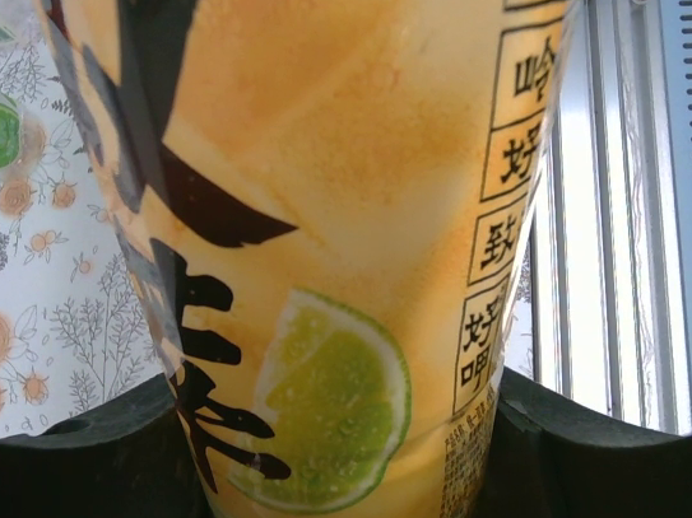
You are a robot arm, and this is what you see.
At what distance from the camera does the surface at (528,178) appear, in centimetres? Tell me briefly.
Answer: 6.2cm from the camera.
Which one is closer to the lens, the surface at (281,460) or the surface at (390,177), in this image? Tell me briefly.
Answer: The surface at (390,177) is closer.
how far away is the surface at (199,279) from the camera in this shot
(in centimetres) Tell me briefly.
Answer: Around 6.0cm.
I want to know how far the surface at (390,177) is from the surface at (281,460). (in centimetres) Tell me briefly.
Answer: Straight line: 4.5cm.
